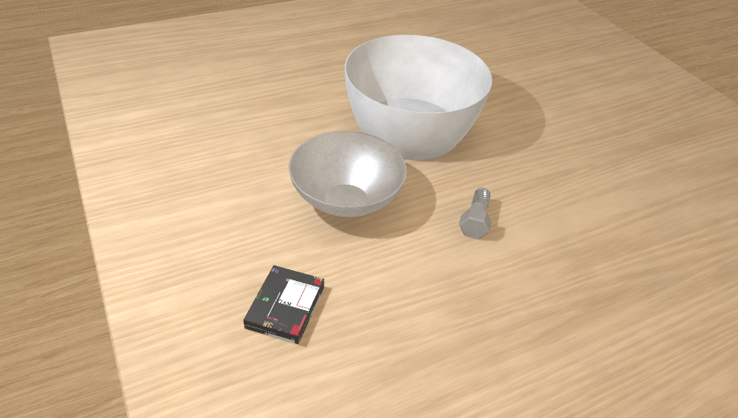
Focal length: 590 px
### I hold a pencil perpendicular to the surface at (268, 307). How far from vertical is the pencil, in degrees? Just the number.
0

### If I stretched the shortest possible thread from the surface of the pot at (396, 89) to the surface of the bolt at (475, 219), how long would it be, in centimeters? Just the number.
7.7

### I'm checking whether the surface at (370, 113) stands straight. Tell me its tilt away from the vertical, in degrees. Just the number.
9

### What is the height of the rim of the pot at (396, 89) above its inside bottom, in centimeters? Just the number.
8.9

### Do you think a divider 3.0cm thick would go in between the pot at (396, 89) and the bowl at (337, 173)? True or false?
False

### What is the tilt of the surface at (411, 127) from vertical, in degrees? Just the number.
10

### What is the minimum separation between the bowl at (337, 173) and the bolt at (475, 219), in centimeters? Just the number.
7.8

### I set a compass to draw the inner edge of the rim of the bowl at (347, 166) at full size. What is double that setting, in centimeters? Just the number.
13.2

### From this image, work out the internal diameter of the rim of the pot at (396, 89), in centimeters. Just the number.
18.9

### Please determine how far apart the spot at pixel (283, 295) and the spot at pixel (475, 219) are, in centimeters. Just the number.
23.2

